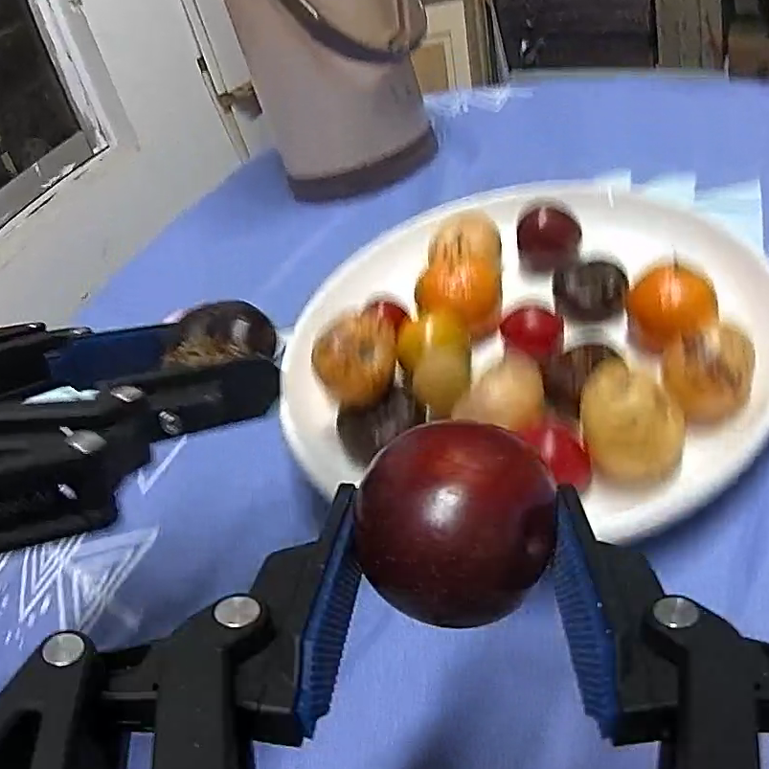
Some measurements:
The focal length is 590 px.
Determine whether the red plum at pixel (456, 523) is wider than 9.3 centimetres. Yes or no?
no
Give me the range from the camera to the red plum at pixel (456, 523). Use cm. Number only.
10.2
